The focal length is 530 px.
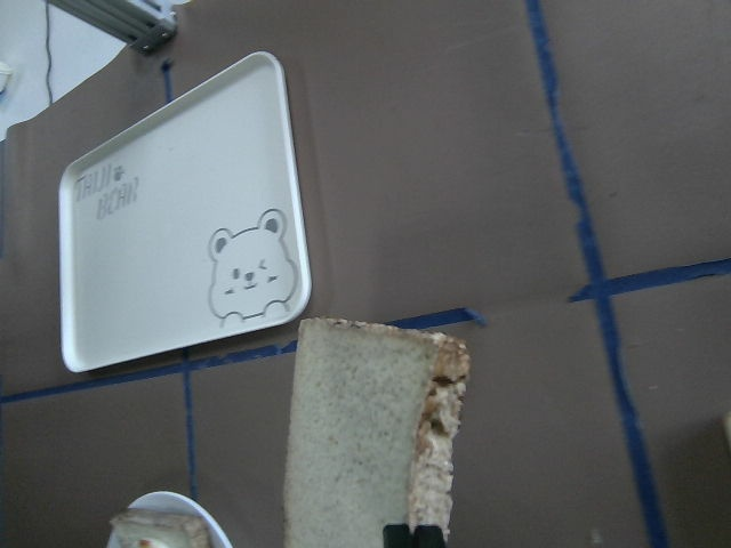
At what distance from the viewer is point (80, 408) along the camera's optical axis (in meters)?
0.627

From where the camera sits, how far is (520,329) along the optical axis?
35.8cm

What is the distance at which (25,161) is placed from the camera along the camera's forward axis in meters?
0.794

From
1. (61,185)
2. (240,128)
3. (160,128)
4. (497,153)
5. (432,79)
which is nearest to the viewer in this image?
(497,153)

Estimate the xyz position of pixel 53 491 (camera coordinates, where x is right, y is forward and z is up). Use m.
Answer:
(-0.380, 0.637, -0.266)

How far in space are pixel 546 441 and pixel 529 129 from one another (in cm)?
21.2

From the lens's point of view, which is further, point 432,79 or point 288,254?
point 288,254

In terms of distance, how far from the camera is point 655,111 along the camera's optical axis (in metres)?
0.330

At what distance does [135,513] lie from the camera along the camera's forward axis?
488 millimetres

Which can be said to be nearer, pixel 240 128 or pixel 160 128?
pixel 240 128

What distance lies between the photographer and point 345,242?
0.446m

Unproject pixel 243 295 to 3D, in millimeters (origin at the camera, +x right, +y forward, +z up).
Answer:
(-117, 501, -22)

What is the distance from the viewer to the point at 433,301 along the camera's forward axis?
15.58 inches

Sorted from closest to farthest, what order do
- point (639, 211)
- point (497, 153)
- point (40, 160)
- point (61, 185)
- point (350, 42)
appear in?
point (639, 211) < point (497, 153) < point (350, 42) < point (61, 185) < point (40, 160)

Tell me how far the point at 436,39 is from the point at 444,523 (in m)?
0.379

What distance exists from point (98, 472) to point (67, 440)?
0.076 m

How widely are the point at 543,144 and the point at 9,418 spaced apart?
76.0 cm

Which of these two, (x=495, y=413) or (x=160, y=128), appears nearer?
(x=495, y=413)

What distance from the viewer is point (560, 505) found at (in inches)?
13.02

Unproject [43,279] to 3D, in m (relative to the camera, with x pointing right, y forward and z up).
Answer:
(-0.438, 0.716, -0.009)

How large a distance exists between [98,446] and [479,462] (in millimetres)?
452

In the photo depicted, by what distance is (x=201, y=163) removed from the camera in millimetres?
561

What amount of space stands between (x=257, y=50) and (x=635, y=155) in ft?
1.249
